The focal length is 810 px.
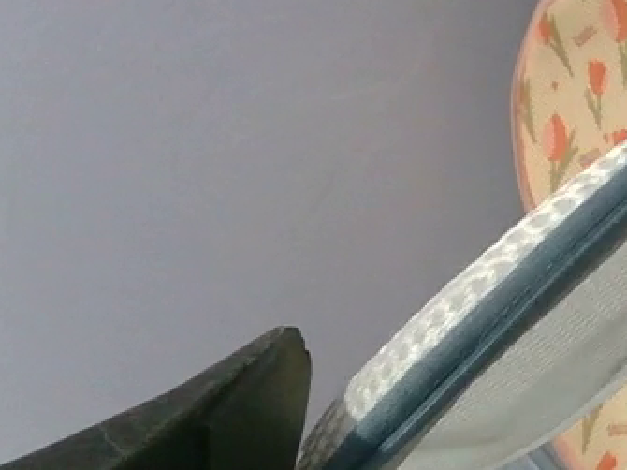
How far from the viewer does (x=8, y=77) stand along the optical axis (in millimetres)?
529

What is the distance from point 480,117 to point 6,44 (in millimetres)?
306

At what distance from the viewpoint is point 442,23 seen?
22.38 inches

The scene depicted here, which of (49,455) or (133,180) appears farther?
(133,180)

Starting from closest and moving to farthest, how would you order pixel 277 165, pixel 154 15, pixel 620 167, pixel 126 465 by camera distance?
pixel 126 465
pixel 620 167
pixel 154 15
pixel 277 165

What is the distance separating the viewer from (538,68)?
0.500 m

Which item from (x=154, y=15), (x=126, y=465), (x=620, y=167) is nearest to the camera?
(x=126, y=465)

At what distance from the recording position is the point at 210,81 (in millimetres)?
552

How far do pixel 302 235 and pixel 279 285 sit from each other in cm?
4.1

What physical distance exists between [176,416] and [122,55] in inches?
18.19

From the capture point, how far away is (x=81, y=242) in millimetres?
567

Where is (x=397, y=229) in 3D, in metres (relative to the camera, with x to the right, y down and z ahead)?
(0.064, -0.004, 0.611)

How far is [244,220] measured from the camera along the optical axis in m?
0.585

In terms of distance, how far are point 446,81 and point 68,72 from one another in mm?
244

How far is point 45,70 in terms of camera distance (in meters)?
0.532

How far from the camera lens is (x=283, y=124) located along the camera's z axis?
570 mm

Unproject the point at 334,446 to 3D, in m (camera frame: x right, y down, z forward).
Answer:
(0.004, 0.035, 0.138)

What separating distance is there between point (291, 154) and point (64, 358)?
20.2 centimetres

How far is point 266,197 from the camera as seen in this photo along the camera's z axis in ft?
1.913

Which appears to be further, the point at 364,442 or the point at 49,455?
the point at 364,442

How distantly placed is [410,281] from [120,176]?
218mm

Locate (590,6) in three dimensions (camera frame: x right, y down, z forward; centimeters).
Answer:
(15.3, -12.8, 43.2)

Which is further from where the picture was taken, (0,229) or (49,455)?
(0,229)
